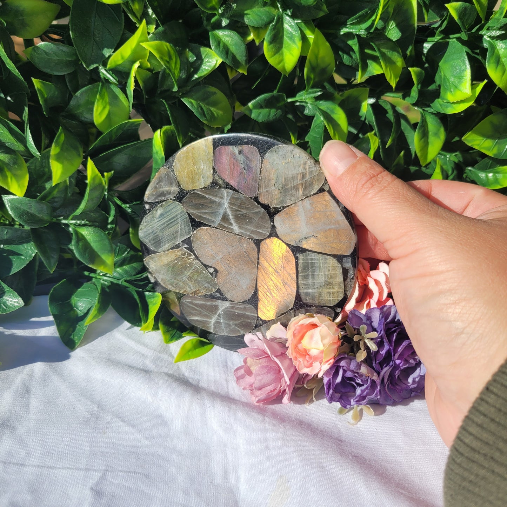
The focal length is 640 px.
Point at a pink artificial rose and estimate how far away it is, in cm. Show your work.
Location: (266, 367)
Edges: (267, 400), (269, 328)
Size in the image = sqrt((269 - 267)^2 + (400 - 328)^2) = 72 px
True size: about 3.3 cm
Depth = focal length * true size / size in the image = 640 * 3.3 / 72 = 29.3 cm
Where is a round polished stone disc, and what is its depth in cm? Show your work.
Location: (245, 237)
Edges: (145, 194), (353, 282)
Size in the image = sqrt((353 - 145)^2 + (282 - 194)^2) = 226 px
True size: about 10.4 cm
Depth = focal length * true size / size in the image = 640 * 10.4 / 226 = 29.5 cm
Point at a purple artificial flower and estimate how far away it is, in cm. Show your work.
Location: (391, 354)
Edges: (374, 308), (408, 397)
Size in the image = sqrt((408 - 374)^2 + (397 - 308)^2) = 95 px
True size: about 4.3 cm
Depth = focal length * true size / size in the image = 640 * 4.3 / 95 = 29.0 cm
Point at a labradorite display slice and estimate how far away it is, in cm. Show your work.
Location: (228, 212)
Edges: (185, 198), (270, 227)
Size in the image = sqrt((270 - 185)^2 + (227 - 198)^2) = 90 px
True size: about 4.1 cm
Depth = focal length * true size / size in the image = 640 * 4.1 / 90 = 29.2 cm
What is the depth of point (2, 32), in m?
0.269
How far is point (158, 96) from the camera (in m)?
0.290
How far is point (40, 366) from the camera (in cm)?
32.2
